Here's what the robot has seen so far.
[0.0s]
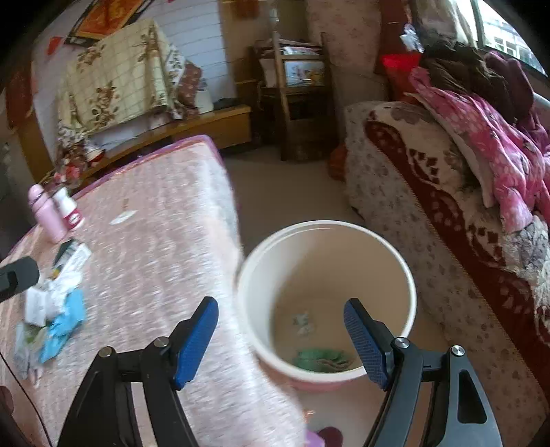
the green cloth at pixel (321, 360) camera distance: 392 millimetres
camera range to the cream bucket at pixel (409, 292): 257 millimetres
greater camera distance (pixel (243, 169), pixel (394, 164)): pixel (243, 169)
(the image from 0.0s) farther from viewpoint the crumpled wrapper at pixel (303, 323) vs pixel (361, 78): pixel (361, 78)
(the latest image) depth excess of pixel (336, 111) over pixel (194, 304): 971 millimetres
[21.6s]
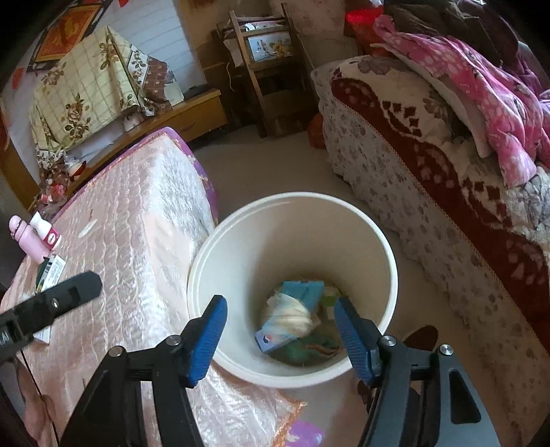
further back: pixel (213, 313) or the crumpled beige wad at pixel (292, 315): the crumpled beige wad at pixel (292, 315)
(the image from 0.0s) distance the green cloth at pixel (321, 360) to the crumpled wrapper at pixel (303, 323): 98 millimetres
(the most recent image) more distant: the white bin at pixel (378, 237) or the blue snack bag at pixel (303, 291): the blue snack bag
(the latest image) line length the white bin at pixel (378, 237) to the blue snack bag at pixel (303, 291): 214 millimetres
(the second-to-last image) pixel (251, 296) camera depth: 320 millimetres
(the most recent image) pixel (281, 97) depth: 1027 millimetres
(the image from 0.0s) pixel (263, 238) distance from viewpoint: 886 millimetres
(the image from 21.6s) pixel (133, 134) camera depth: 1010 millimetres
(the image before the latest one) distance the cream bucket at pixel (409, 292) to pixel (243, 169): 1295 millimetres
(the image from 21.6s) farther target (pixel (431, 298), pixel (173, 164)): pixel (431, 298)
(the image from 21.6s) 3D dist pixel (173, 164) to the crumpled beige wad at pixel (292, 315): 413 millimetres
